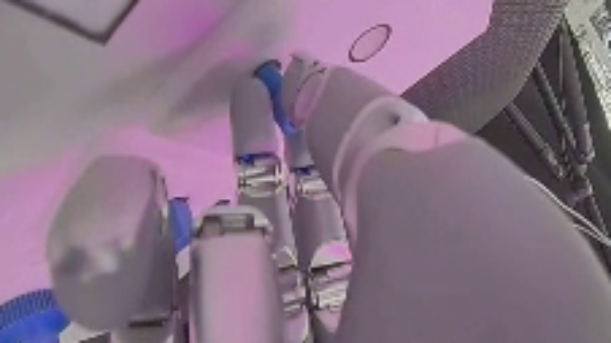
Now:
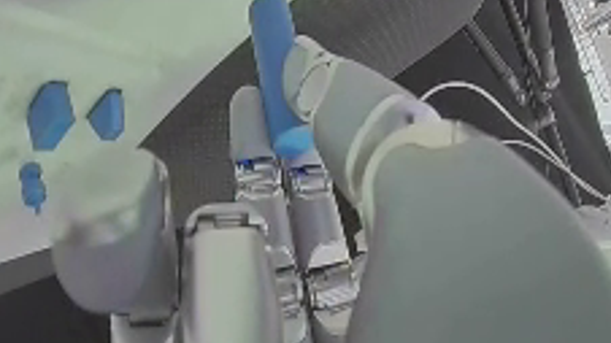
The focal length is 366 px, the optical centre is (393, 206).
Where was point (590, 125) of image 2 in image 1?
out of view
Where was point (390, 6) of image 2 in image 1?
[449, 106]
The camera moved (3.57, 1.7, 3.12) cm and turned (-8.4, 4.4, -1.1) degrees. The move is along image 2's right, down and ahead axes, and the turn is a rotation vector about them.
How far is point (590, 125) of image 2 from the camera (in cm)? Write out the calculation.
In image 1: out of view, so can't triangulate
Estimated depth ≈ 140.8 cm
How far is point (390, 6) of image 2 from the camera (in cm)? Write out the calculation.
In image 1: (449, 106)
Lens distortion: too large to triangulate
Estimated depth ≈ 34.1 cm
